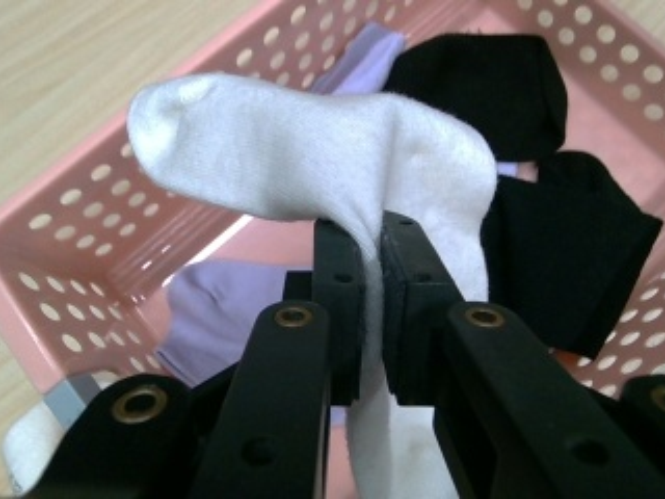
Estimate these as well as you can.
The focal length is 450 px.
> the depth at the pink perforated basket at (48, 244)? Report lengths in cm. Digits only.
18.9
> The pink perforated basket at (48, 244) to the white sock at (308, 156), how far? Report lengths in cm. Digits only.
14.4
> Looking at this photo, what's the depth of the spot at pixel (215, 358)? Report lengths in cm. Digits only.
22.5
> Estimate, in the real 3D scene, the distance from the spot at pixel (215, 358) to the spot at pixel (503, 84). Report lengths in cm. Digits only.
21.1
> Which sits further from the lens, the spot at pixel (244, 117) or the spot at pixel (445, 223)?
spot at pixel (445, 223)
> What depth would a depth sensor at the camera report for the white sock at (308, 156)? Report lengths in cm. Digits only.
10.5
> Of the spot at pixel (643, 104) and the spot at pixel (244, 427), which lies nearer to the camera?
spot at pixel (244, 427)
> how far away is the spot at pixel (246, 279) from the camera in this shot
Report lengths in cm. Digits only.
23.5
